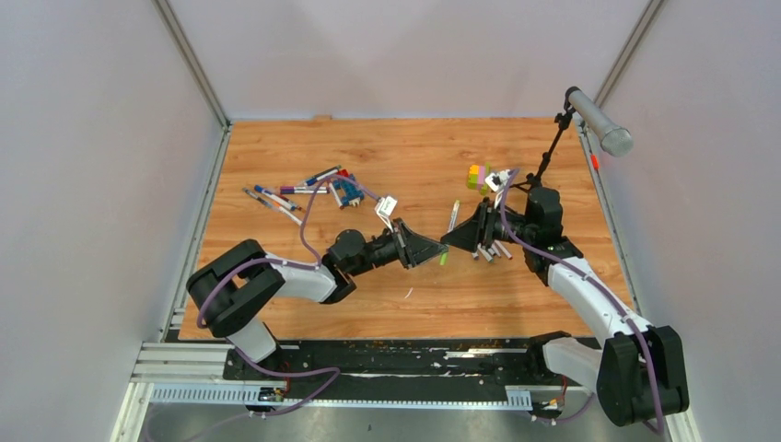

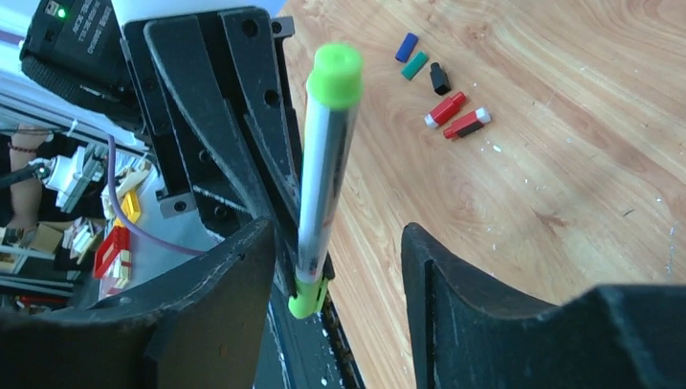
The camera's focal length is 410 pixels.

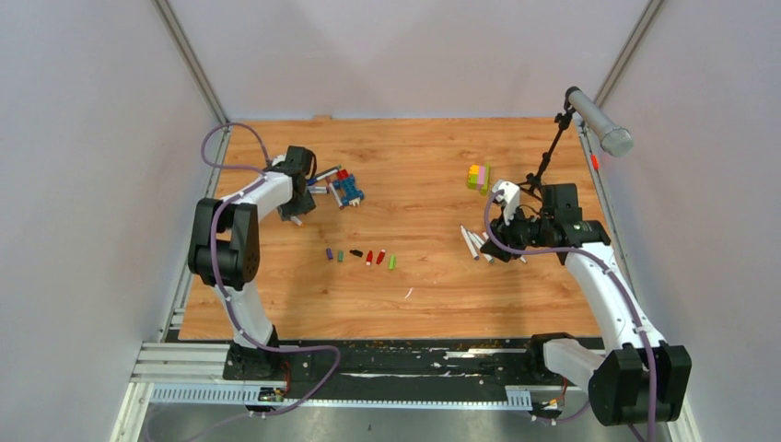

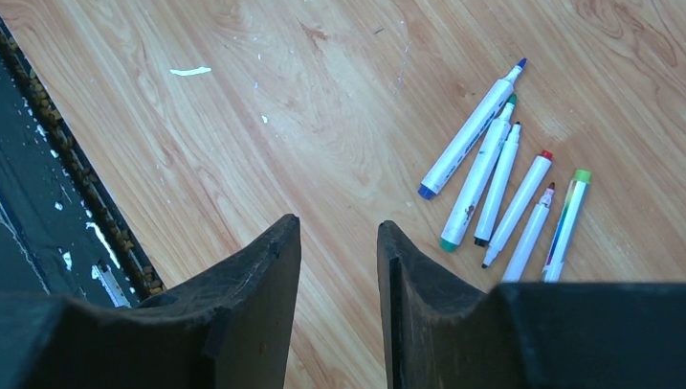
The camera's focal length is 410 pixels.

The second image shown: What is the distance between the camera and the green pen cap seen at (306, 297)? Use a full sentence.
The z-distance from the camera to the green pen cap seen at (306, 297) is 16.2 cm.
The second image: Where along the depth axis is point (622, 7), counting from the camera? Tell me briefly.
The depth of point (622, 7) is 28.4 cm.
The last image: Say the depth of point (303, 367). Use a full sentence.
The distance between the camera and point (303, 367) comes out to 29.8 cm.
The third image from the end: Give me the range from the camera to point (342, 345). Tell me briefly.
The z-distance from the camera to point (342, 345) is 38.7 cm.
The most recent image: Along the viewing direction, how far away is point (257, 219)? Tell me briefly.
The picture puts point (257, 219) at a depth of 30.3 cm.
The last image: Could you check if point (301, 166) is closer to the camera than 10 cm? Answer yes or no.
no
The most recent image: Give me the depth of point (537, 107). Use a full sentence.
From where the picture was taken, point (537, 107) is about 26.6 cm away.
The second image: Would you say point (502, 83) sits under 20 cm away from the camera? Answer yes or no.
no
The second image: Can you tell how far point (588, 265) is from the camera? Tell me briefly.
The camera is separated from point (588, 265) by 25.5 cm.
